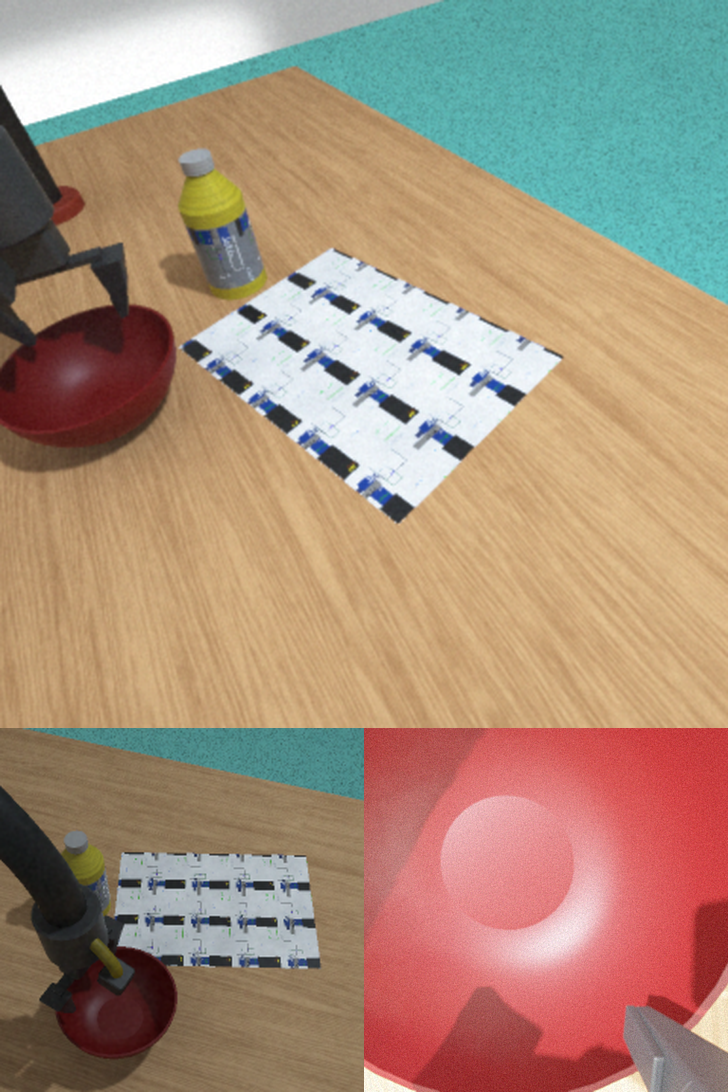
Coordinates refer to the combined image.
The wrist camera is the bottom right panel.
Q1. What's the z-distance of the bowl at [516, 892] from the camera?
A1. 14.4 cm from the camera.

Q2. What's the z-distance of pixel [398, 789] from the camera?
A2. 12.1 cm from the camera.

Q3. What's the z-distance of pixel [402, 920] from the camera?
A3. 13.6 cm from the camera.

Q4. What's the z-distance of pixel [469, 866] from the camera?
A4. 14.1 cm from the camera.

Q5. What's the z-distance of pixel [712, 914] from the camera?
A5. 10.4 cm from the camera.

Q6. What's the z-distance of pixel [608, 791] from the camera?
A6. 12.4 cm from the camera.

